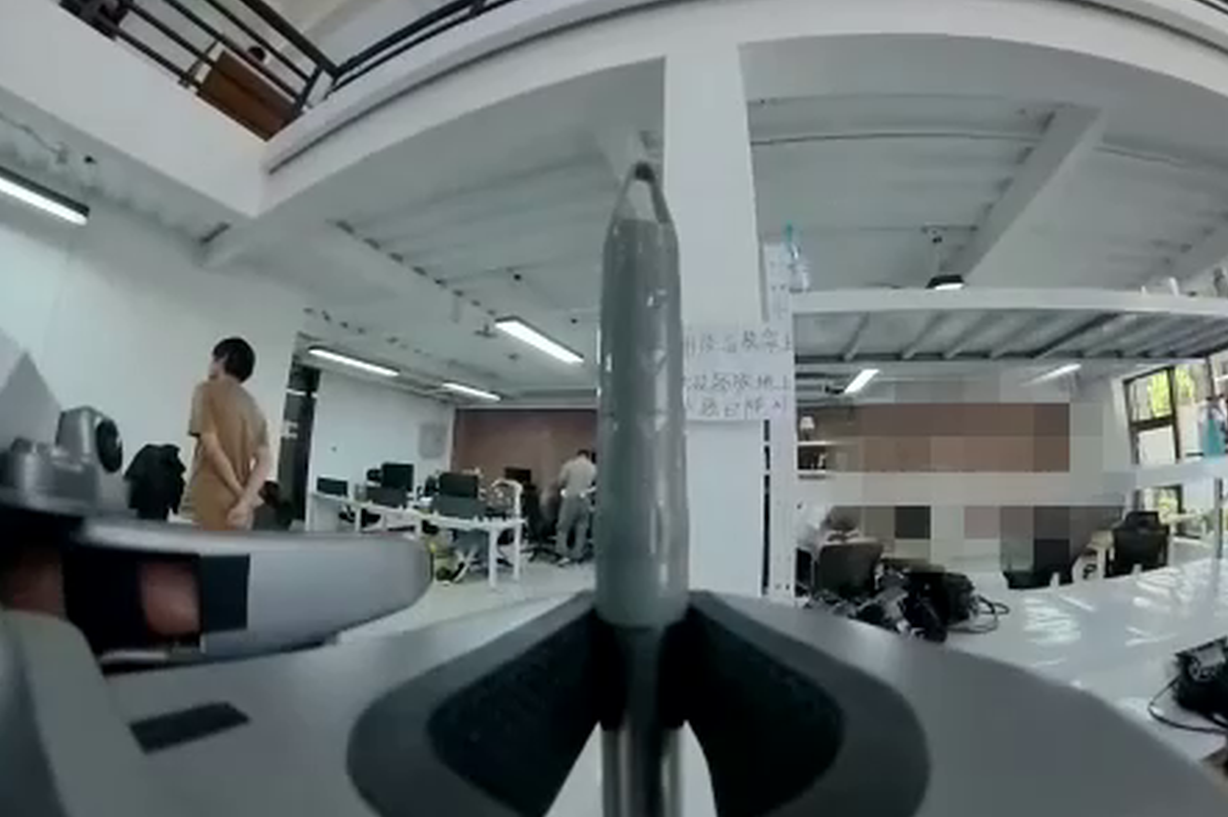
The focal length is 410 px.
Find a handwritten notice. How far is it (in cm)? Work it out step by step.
Position in the image: (737, 368)
Edges: (739, 326), (739, 418)
Apparent size = 418 − 326 = 92 px
True size ≈ 18.5 cm
Distance = focal length × true size / apparent size = 410 × 18.5 / 92 = 82.4 cm
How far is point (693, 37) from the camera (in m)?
1.027
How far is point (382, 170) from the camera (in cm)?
148.0
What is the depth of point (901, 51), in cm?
90.7
